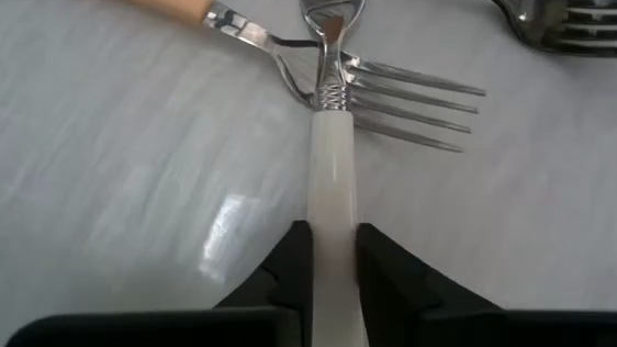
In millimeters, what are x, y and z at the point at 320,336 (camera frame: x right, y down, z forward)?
(3, 46, 100)

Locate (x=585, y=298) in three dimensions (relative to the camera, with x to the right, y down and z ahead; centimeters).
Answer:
(9.8, 4.4, 12.5)

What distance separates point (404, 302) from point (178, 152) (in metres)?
0.087

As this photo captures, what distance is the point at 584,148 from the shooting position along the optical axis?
0.129 meters

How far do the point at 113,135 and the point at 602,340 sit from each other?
0.420 feet

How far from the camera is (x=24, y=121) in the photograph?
11.6 cm

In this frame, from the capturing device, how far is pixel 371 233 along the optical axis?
97 mm

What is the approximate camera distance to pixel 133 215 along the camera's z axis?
0.115 m

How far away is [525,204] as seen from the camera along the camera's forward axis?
127 millimetres

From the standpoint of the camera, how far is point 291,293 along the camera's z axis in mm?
64

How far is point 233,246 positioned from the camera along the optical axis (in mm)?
115

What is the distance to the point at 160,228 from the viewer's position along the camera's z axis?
0.377ft

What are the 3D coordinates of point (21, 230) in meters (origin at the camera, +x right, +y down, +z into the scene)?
(-0.094, 0.018, 0.112)

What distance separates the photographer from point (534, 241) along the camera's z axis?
0.413 feet

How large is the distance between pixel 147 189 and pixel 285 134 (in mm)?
49

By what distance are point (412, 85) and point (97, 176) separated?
0.112 metres

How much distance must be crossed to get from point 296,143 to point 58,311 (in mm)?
94
